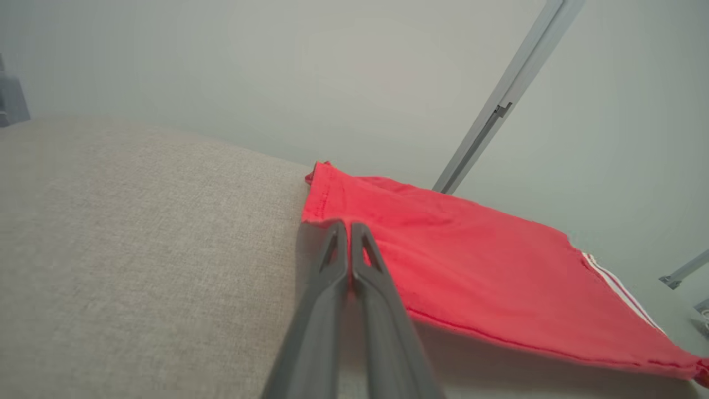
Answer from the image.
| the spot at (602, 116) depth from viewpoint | 59.9 cm |
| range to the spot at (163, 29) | 47.7 cm |
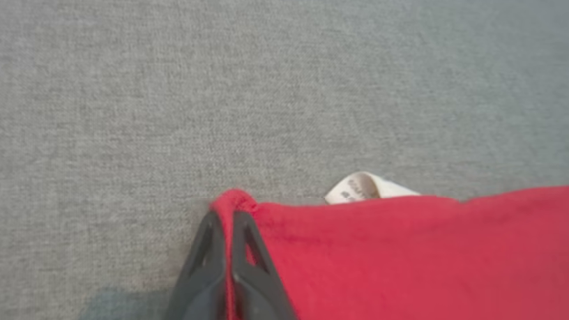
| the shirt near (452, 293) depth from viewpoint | 11.4 cm |
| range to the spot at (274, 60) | 14.2 cm |
